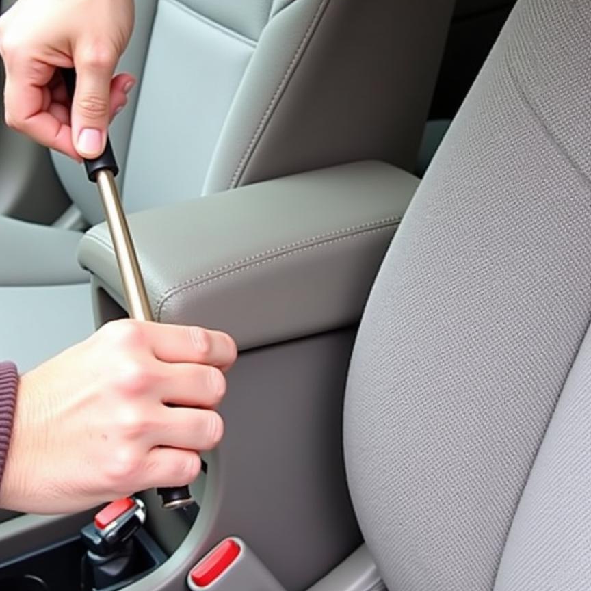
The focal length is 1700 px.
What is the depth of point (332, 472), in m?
1.05
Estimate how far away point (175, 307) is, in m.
0.94
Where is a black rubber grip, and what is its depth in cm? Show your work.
Pixel: (107, 153)
Edge pixels: (65, 69), (114, 175)
Size in the image = √((114 - 65)² + (175 - 69)²) = 117 px
True size ≈ 5.9 cm
Depth = focal length × true size / size in the image = 1700 × 5.9 / 117 = 85.7 cm
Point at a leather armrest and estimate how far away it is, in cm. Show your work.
Pixel: (263, 254)
Edge pixels: (95, 284), (397, 223)
Size in the image = √((397 - 95)² + (284 - 223)²) = 308 px
True size ≈ 18.1 cm
Depth = focal length × true size / size in the image = 1700 × 18.1 / 308 = 99.9 cm
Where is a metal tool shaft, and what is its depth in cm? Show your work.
Pixel: (131, 289)
Edge pixels: (106, 168), (179, 507)
Size in the image = √((179 - 106)² + (507 - 168)²) = 347 px
True size ≈ 17.3 cm
Depth = focal length × true size / size in the image = 1700 × 17.3 / 347 = 84.8 cm
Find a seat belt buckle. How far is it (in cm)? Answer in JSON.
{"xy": [237, 582], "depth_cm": 102.5}
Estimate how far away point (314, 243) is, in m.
0.98
